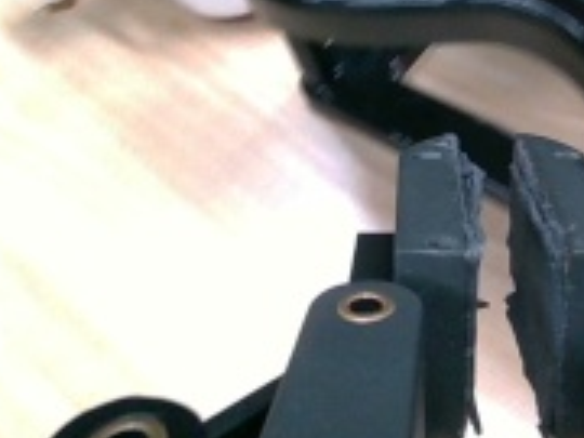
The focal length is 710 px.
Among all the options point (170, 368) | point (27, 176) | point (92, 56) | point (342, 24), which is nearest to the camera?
point (342, 24)

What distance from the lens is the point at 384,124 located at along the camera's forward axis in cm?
31.7

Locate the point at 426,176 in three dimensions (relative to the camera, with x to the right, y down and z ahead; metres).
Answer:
(0.019, -0.006, 0.098)

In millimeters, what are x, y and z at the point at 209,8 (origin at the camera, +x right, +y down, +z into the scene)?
(-44, -115, 391)

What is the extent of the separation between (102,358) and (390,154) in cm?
15.0

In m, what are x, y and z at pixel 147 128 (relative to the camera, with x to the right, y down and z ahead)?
(-0.072, -0.048, 0.382)

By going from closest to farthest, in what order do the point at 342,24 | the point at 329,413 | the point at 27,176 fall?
the point at 329,413
the point at 342,24
the point at 27,176

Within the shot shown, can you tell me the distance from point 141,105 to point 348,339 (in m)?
0.34

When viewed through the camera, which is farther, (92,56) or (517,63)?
(92,56)

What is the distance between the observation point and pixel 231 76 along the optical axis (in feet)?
1.25

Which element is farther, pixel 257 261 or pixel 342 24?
pixel 257 261

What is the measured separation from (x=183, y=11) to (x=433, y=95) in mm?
170

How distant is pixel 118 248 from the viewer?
1.145 feet

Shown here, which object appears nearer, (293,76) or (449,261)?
(449,261)

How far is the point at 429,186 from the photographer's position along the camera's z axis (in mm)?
94

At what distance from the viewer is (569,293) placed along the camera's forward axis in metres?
0.07

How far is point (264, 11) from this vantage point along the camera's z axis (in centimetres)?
24.9

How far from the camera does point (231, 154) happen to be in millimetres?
354

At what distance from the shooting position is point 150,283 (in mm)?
332

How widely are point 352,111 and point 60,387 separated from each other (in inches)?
6.68

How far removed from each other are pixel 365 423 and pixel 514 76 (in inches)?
11.39

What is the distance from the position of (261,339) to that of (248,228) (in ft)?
0.18

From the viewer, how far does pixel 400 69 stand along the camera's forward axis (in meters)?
0.33
